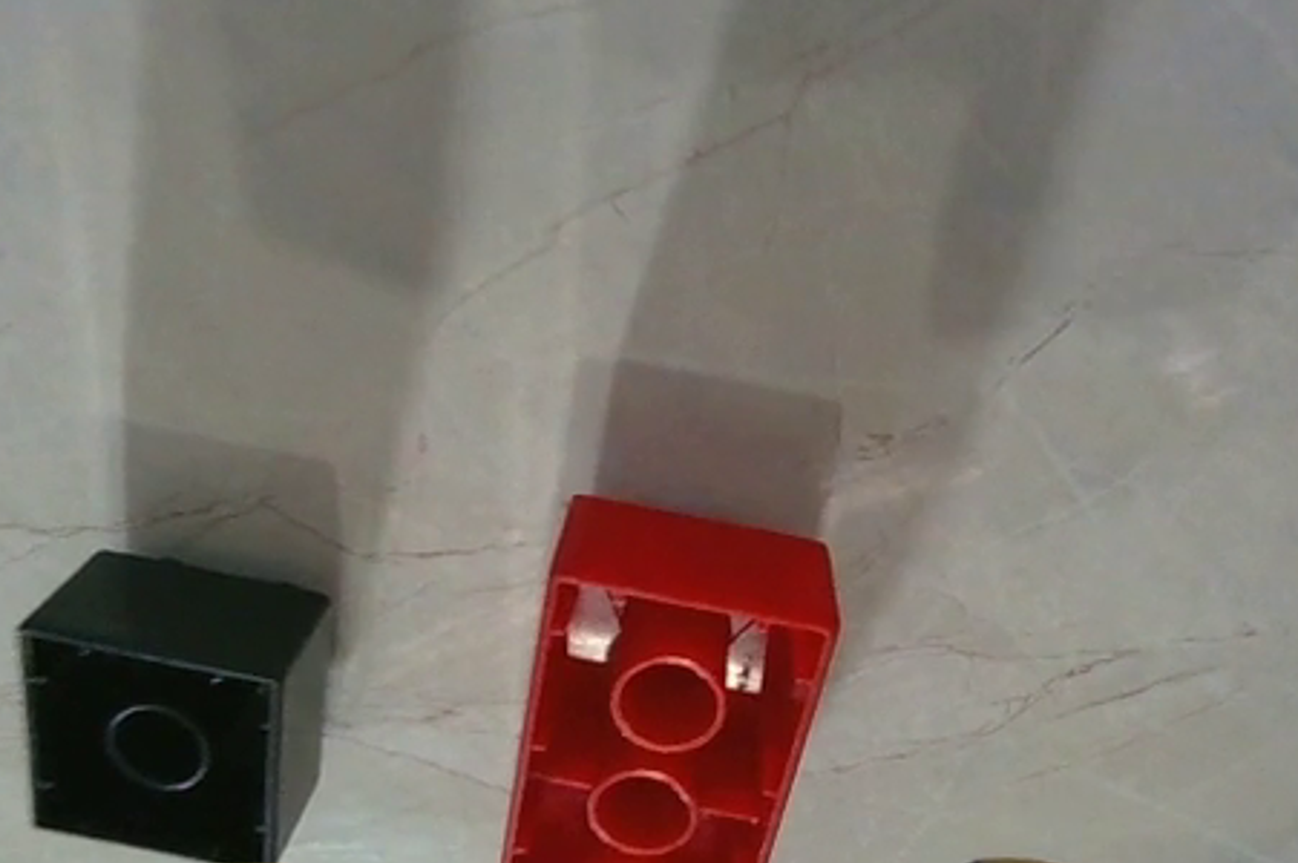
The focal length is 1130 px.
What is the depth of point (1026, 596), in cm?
14.2
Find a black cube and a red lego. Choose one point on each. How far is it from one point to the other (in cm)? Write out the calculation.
Black cube: at (171, 674), depth ≈ 13.2 cm
Red lego: at (689, 631), depth ≈ 12.7 cm
Difference across the image ≈ 6.1 cm
Depth difference = 13.2 - 12.7 = 0.5 cm
Distance = sqrt(difference across the image^2 + depth difference^2) = sqrt(6.1^2 + 0.5^2) = 6.1 cm
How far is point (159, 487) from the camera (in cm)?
14.8
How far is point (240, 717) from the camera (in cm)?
13.4
